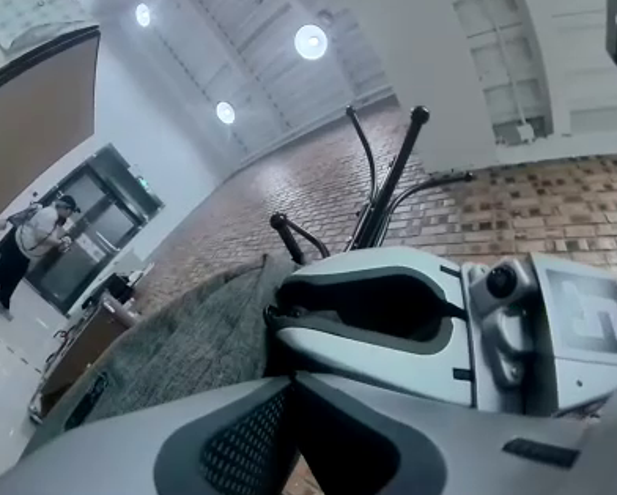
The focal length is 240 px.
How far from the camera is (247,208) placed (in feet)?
8.543

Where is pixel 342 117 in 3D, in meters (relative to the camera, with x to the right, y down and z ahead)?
(0.585, -2.168, 3.709)

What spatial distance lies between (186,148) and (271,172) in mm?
2653

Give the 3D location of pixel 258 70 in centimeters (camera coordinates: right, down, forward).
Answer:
(-89.4, -343.8, 394.0)

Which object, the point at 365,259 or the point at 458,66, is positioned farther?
the point at 458,66

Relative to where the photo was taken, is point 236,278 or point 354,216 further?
point 354,216

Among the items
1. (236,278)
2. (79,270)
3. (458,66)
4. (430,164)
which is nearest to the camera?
(236,278)

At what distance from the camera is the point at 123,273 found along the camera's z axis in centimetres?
280.8

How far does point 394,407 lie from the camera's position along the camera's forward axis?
0.221 ft

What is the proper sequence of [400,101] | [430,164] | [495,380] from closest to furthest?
[495,380] → [400,101] → [430,164]

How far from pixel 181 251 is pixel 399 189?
109.38 inches

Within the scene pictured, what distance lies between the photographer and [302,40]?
9.336ft

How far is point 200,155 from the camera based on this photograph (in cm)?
479.9

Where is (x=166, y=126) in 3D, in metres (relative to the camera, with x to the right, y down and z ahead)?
(-2.954, -2.593, 4.220)

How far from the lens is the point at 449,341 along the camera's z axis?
0.344 ft

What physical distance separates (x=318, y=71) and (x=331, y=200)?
3.395 m

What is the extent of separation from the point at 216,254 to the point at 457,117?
203.5cm

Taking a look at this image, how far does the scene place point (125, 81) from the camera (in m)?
3.435

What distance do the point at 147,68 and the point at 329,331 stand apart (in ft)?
20.571

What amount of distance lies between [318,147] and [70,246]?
4446 mm

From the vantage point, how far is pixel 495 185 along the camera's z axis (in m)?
0.924

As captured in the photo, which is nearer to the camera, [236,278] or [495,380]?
[495,380]

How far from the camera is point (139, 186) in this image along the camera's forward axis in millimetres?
3994
